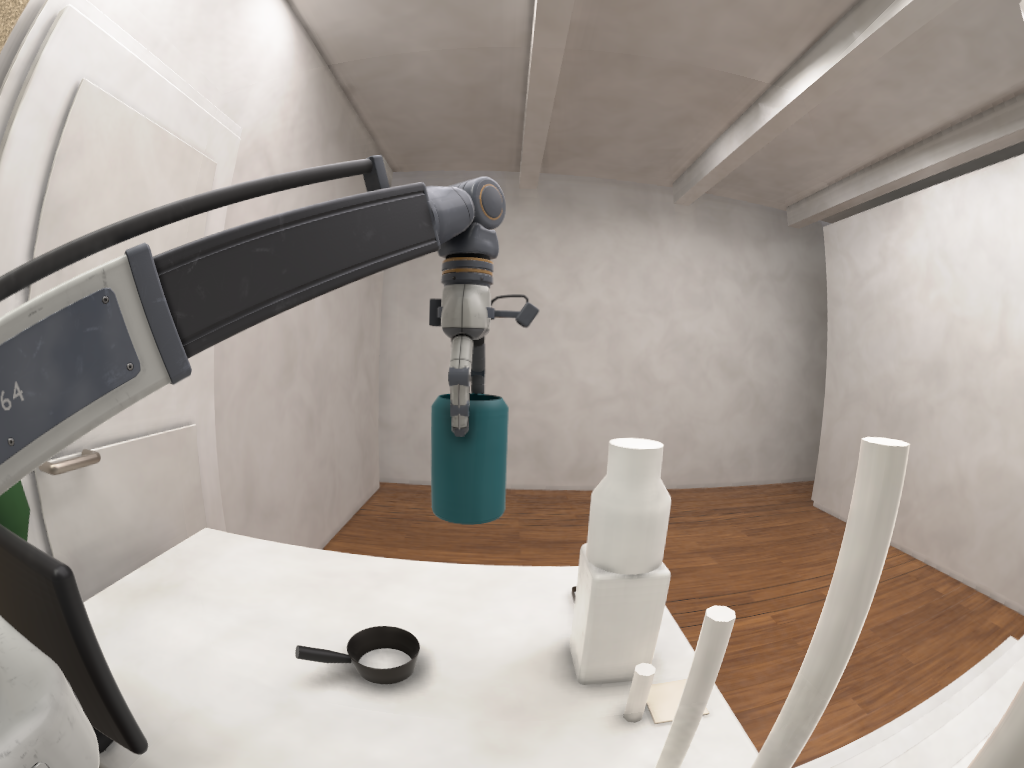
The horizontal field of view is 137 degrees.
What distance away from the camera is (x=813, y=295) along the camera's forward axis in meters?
4.068

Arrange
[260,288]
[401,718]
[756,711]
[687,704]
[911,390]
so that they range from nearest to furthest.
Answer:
[260,288] → [687,704] → [401,718] → [756,711] → [911,390]

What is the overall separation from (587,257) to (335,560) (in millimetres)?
3686

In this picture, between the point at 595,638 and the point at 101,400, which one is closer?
the point at 101,400

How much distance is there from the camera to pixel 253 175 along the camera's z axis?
1530 mm

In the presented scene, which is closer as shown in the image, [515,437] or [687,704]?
[687,704]

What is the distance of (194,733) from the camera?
1.066ft

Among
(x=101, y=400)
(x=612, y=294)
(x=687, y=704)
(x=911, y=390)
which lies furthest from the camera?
(x=612, y=294)

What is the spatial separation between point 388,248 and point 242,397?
1.718 m

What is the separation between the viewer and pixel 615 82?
2.194m

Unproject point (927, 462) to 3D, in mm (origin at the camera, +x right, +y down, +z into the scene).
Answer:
(2996, 566, 2023)

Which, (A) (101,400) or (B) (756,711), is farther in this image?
(B) (756,711)

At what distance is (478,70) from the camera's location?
84.81 inches

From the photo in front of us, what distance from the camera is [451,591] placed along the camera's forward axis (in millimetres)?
851

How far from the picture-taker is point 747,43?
5.091 ft

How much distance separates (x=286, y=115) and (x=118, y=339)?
2224mm

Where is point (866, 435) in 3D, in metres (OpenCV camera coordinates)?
(2.987, 0.434, 2.736)

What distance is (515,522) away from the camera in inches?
128.56

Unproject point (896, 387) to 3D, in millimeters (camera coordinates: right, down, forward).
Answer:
(3008, 27, 2408)

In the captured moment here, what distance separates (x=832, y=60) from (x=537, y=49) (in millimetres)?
1538

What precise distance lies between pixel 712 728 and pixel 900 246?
12.053 feet

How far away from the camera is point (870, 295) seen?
2686 millimetres

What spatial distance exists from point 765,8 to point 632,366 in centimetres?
328.4
